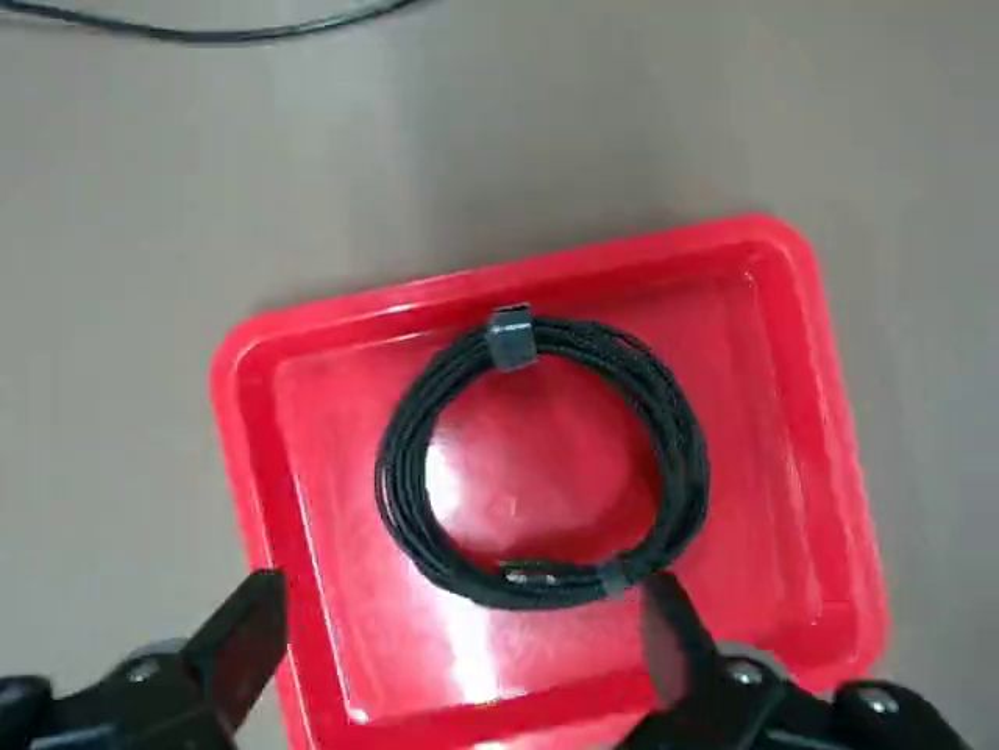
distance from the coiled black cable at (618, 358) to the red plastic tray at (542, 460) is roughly 7.6 centimetres
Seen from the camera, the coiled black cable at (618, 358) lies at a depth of 32.6 centimetres.
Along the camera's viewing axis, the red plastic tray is 35.5 centimetres out.
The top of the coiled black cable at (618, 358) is 3.2 centimetres above the work surface.
